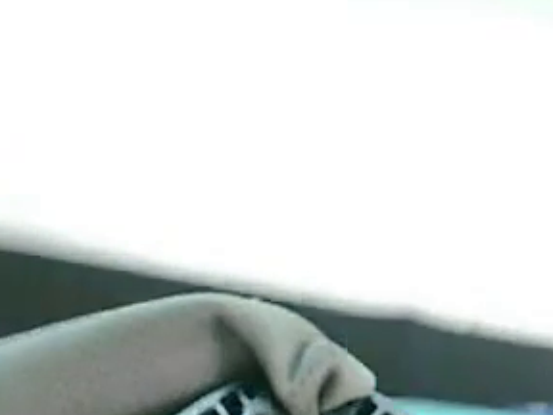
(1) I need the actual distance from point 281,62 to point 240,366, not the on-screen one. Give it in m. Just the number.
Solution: 0.405
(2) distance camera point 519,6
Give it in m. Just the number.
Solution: 0.489
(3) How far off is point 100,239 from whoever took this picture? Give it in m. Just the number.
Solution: 0.605
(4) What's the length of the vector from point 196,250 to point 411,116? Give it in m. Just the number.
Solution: 0.178
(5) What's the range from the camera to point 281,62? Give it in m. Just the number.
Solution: 0.526
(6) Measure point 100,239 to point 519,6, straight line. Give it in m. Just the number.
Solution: 0.313
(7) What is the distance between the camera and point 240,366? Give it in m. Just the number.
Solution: 0.137
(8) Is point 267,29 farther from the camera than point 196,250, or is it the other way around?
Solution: point 196,250
